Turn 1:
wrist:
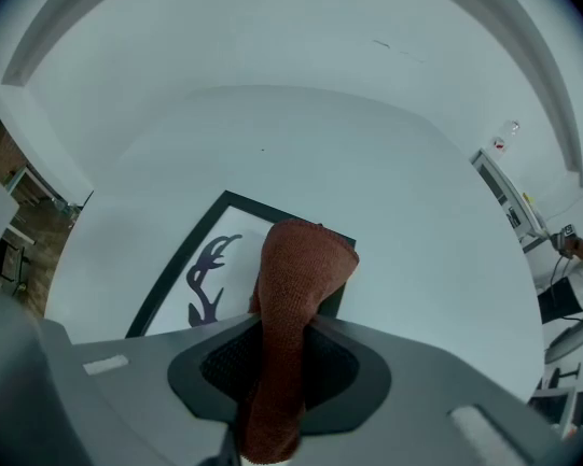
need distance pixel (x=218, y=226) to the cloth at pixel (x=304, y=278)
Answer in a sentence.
The cloth at pixel (x=304, y=278) lies at a distance from pixel (x=218, y=226) of about 4.5in.
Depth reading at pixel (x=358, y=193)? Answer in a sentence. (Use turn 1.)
Pixel (x=358, y=193) has a depth from the camera of 7.9in.
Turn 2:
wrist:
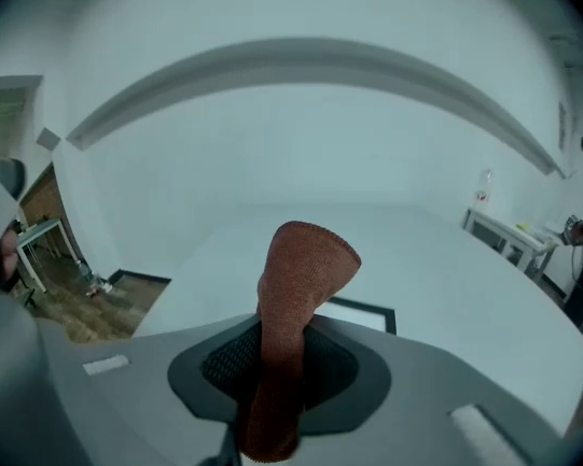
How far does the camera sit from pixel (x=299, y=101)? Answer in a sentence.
Pixel (x=299, y=101) sits 25.7in from the camera.
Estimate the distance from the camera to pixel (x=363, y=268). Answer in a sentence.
Looking through the camera, pixel (x=363, y=268) is about 13.1in away.
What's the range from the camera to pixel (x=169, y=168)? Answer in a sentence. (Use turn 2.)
The z-distance from the camera to pixel (x=169, y=168) is 31.3in.
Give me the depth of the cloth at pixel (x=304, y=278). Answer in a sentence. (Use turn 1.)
Along the camera's viewing axis, the cloth at pixel (x=304, y=278) is 3.7in out.
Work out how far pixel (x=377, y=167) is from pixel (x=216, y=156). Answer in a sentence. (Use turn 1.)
Taking depth into account, pixel (x=377, y=167) and pixel (x=216, y=156) are 10.0in apart.
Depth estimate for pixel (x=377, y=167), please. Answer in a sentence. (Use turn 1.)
The z-distance from the camera to pixel (x=377, y=167) is 9.4in.
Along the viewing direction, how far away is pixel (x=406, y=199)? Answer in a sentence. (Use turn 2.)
The scene depth at pixel (x=406, y=199) is 32.9in.
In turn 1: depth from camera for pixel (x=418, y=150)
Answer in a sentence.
The depth of pixel (x=418, y=150) is 11.8in.
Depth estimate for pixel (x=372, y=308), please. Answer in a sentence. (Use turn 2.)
The depth of pixel (x=372, y=308) is 9.4in.
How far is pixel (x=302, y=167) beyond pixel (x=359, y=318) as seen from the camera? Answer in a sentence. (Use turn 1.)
Subtracting the depth of pixel (x=359, y=318) from that of pixel (x=302, y=167) gives 3.6in.
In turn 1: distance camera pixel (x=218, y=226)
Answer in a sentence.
The distance between the lens and pixel (x=218, y=226) is 6.4in.
